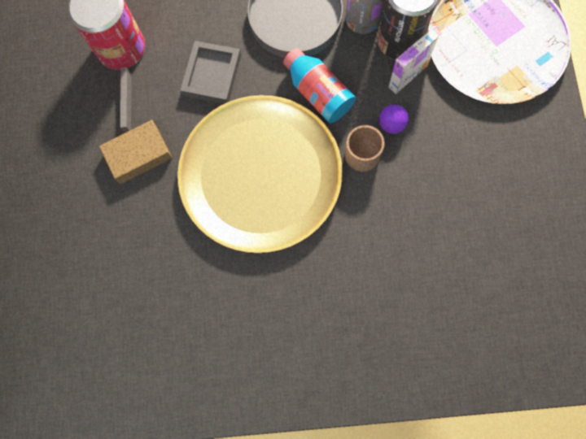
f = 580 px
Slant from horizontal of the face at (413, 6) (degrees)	0 deg
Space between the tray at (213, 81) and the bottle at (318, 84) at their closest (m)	0.069 m
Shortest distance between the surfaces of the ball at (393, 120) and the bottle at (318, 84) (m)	0.040 m
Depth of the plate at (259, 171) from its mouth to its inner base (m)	0.015 m
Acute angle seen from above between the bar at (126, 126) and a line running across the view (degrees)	86 deg
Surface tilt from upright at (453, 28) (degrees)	90 deg
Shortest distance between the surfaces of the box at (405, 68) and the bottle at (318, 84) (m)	0.058 m
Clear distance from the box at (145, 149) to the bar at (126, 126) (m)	0.010 m
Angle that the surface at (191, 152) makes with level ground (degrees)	28 deg
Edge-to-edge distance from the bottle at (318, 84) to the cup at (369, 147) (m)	0.038 m
